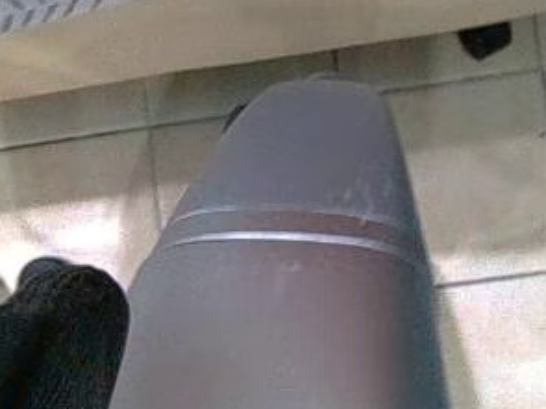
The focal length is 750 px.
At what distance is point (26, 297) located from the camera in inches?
3.49

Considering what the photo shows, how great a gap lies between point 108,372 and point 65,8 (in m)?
0.40

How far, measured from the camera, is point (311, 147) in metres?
0.22

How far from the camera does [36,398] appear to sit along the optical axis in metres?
0.07

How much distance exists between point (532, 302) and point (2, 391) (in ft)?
2.11

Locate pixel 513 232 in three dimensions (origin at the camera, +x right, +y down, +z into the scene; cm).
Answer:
(21.3, 2.5, 65.8)

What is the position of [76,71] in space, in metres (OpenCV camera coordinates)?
(-0.159, -0.108, 0.622)

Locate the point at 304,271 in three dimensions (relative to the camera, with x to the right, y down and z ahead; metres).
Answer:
(0.008, 0.017, 0.185)

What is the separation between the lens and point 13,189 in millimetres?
715

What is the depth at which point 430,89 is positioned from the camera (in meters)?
0.67

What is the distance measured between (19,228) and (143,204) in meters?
0.12

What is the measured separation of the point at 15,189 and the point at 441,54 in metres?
0.41

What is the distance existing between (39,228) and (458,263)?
0.39 m

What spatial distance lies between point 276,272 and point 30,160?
58.1 centimetres

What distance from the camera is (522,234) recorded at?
0.66m

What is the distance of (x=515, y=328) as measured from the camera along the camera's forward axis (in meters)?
0.66

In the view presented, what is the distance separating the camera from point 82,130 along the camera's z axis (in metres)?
0.70

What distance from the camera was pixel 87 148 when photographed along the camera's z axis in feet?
2.31
